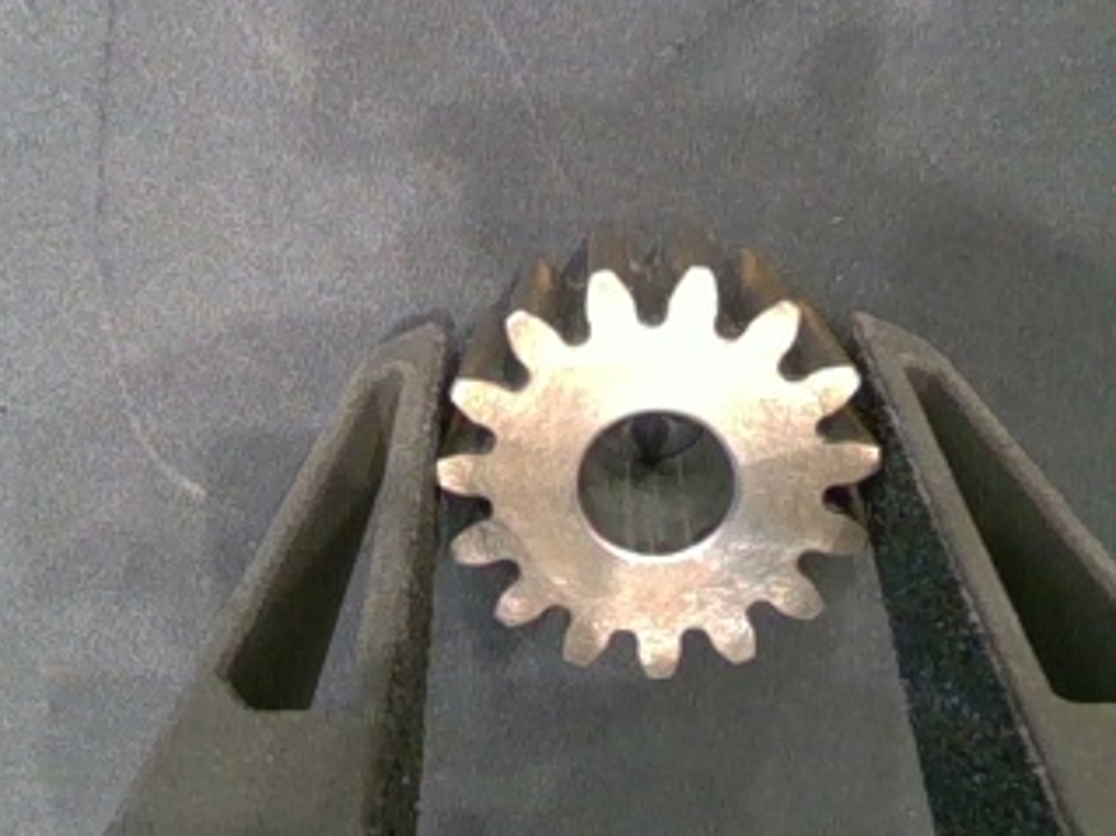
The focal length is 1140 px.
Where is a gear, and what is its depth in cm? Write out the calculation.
Pixel: (655, 379)
Edge pixels: (627, 629), (693, 268)
Span in the image = √((693 − 627)² + (629 − 268)²) = 367 px
True span ≈ 3.7 cm
Distance from the camera = focal length × true span ÷ span in the image = 1140 × 3.7 ÷ 367 = 11.5 cm
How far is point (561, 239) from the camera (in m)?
0.128
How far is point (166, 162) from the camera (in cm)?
12.9
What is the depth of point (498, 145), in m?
0.125
